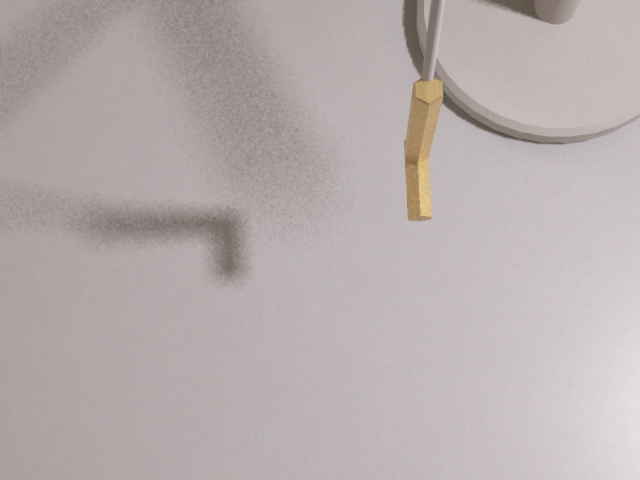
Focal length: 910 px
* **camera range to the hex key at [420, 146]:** 29.1 cm.
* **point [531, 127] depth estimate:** 42.5 cm.
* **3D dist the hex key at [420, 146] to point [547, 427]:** 17.3 cm.
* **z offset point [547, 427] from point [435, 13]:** 18.7 cm.
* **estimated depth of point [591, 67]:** 43.0 cm.
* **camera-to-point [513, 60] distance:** 43.3 cm.
